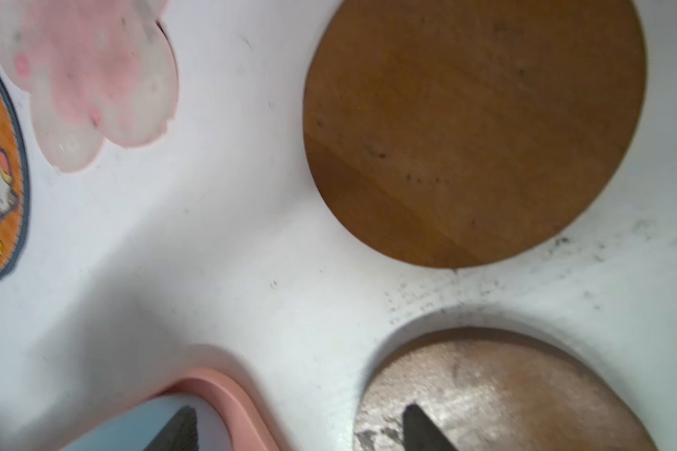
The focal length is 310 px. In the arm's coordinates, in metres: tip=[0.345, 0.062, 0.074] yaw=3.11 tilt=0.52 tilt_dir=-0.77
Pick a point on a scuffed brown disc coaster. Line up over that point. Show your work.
Scuffed brown disc coaster: at (549, 436)
Going straight down, the gripper lands at: (349, 340)
Error right in the image ≈ 0.080 m
Error up in the image ≈ -0.019 m
Image right, in the arm's axes = (cos(yaw), sin(yaw)) = (cos(3.11), sin(3.11)) = (-1.000, 0.032)
Image up, in the arm's axes = (-sin(yaw), cos(yaw)) = (-0.032, -1.000)
Move = error right × image right + error up × image up = 0.080 × (-1.000, 0.032) + (-0.019) × (-0.032, -1.000) = (-0.079, 0.022) m
Target = tip + move = (0.345, 0.062) + (-0.079, 0.022) = (0.266, 0.084) m
Length of the move = √((-0.079)² + 0.022²) = 0.082 m
Lined up already (within 0.02 m)? 0.082 ≥ 0.02, so no
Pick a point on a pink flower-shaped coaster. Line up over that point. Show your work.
Pink flower-shaped coaster: at (82, 48)
Going straight down, the gripper lands at: (349, 340)
Error right in the image ≈ -0.159 m
Error up in the image ≈ 0.144 m
Image right, in the arm's axes = (cos(yaw), sin(yaw)) = (cos(3.11), sin(3.11)) = (-1.000, 0.032)
Image up, in the arm's axes = (-sin(yaw), cos(yaw)) = (-0.032, -1.000)
Move = error right × image right + error up × image up = -0.159 × (-1.000, 0.032) + 0.144 × (-0.032, -1.000) = (0.154, -0.149) m
Target = tip + move = (0.345, 0.062) + (0.154, -0.149) = (0.499, -0.087) m
Length of the move = √(0.154² + (-0.149)²) = 0.214 m
Lined up already (within 0.02 m)? 0.214 ≥ 0.02, so no
